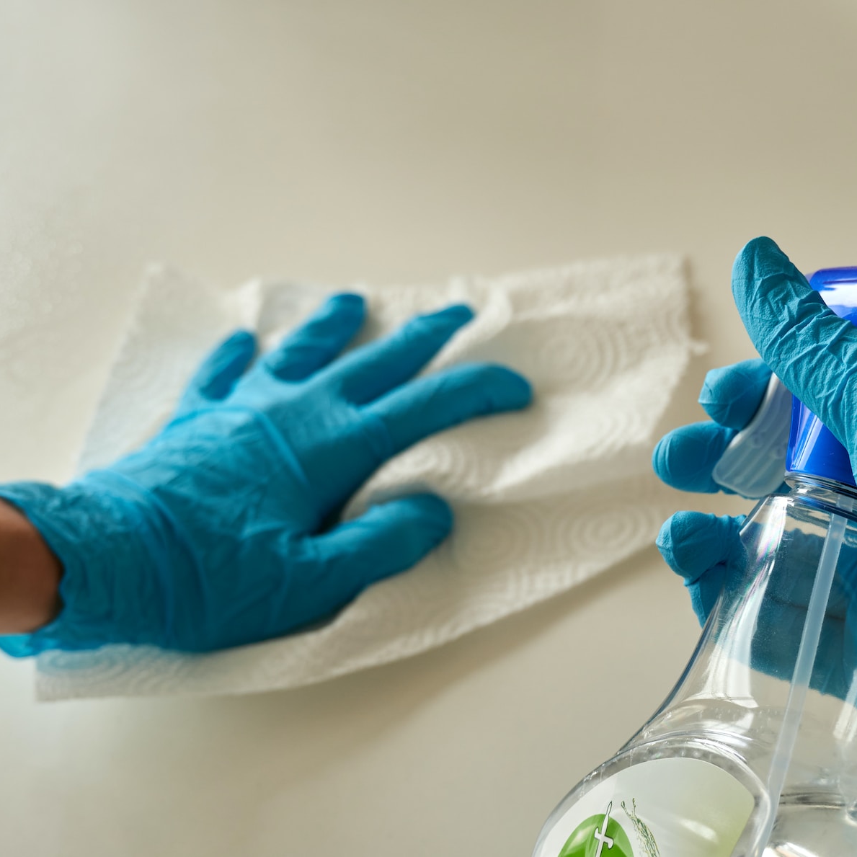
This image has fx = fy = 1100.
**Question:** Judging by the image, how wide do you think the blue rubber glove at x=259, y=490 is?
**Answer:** Somewhere near 9.5 centimeters.

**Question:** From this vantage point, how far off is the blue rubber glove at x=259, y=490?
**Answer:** Estimated at 39.3 centimeters.

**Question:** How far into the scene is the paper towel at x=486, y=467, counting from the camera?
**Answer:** 41.0 centimeters or so.

